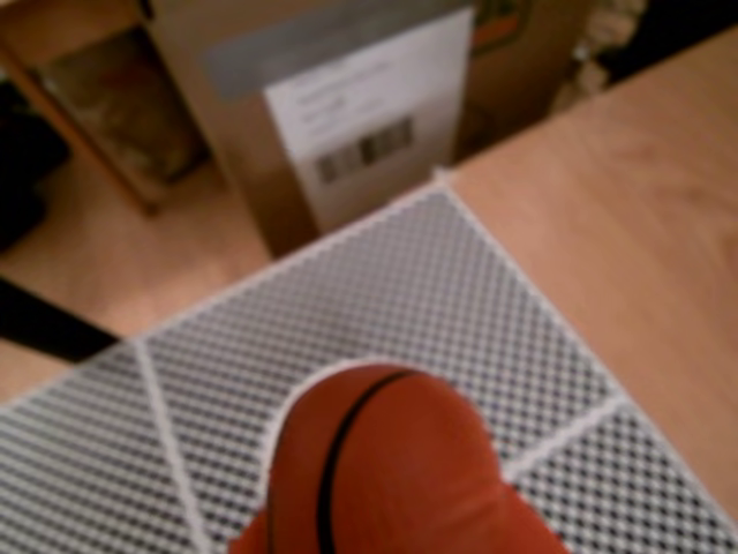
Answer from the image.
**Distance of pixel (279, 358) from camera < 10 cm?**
No.

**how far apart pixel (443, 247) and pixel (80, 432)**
Straight line: 29.6 cm.

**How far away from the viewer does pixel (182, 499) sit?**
It's 26.1 cm away.

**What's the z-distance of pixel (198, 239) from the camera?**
90.7 cm.

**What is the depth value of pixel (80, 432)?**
I'd say 28.3 cm.

